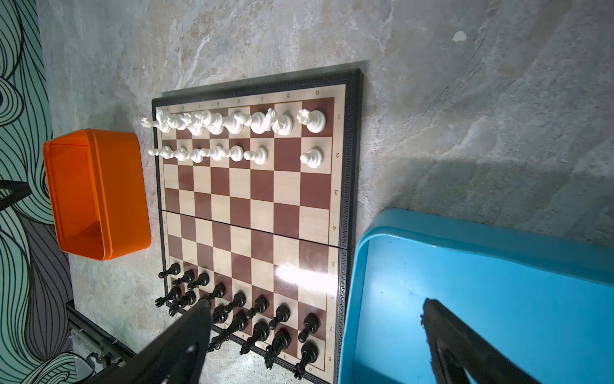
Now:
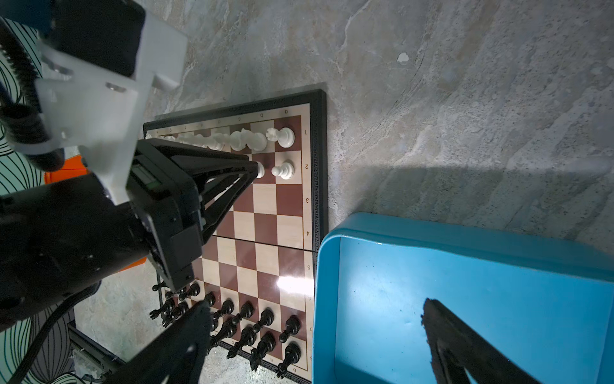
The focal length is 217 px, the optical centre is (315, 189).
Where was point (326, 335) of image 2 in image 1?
[351, 338]
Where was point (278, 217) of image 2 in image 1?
[301, 208]
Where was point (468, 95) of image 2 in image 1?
[535, 83]
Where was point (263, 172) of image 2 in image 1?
[287, 159]
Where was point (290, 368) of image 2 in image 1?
[307, 367]
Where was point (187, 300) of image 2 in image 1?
[195, 289]
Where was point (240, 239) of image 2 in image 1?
[257, 229]
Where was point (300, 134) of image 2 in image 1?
[332, 119]
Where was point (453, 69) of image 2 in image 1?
[520, 52]
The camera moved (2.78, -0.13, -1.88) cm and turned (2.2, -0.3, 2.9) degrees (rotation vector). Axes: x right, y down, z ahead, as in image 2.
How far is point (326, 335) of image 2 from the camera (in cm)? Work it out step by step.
Match in image 1: (351, 338)
Lens distortion: small, but non-square pixels can throw off triangulation
Depth ≈ 19.9 cm
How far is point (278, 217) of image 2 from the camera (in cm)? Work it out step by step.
Match in image 1: (301, 208)
Lens distortion: small
Corrected for the turn = (301, 208) rotated by (-2.2, 0.3, -2.9) degrees = (303, 217)
Disparity in x = 303 - 278 = 25 px
Pixels from centre = 303 - 315 = -12 px
Depth = (focal length · move right - pixels from centre · move ahead) / disparity = (217 · 2.78 - (-12) · (-1.88)) / 25 = (603.26 - 22.56) / 25 = 580.7 / 25 = 23.2 cm
